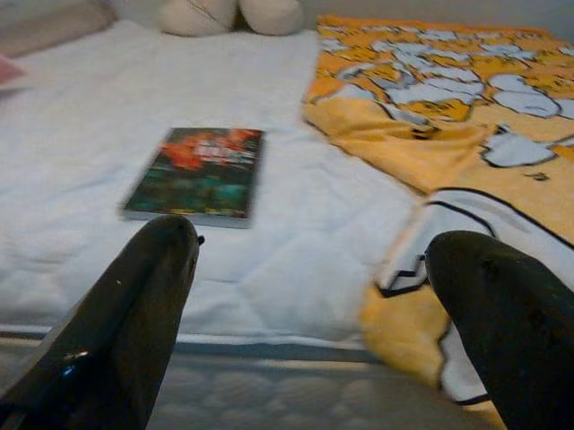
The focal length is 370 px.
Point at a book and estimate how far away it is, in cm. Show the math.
Position in the image: (200, 176)
Endpoints: (145, 169), (257, 179)
Size in pixels = √((257 - 145)² + (179 - 169)²) = 112 px
Physical size ≈ 14.3 cm
Depth = focal length × physical size / size in pixels = 370 × 14.3 / 112 = 47.2 cm
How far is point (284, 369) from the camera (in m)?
0.38
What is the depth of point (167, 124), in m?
0.60
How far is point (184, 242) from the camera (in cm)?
9.4
